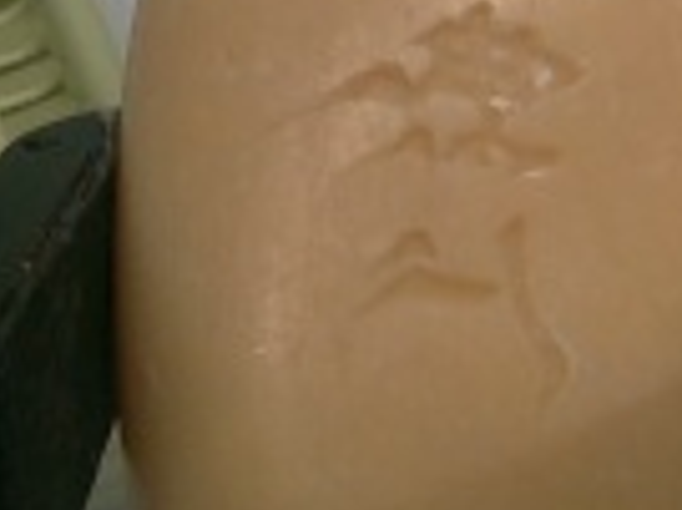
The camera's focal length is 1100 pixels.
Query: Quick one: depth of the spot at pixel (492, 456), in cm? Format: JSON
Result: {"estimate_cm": 7}
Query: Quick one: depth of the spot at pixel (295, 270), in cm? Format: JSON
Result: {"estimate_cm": 8}
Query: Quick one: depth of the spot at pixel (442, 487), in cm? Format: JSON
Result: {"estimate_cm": 7}
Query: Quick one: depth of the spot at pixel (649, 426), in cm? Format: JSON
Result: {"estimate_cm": 8}
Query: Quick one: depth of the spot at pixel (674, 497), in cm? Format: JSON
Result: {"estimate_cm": 8}
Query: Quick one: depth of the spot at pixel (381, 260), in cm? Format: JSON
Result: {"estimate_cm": 8}
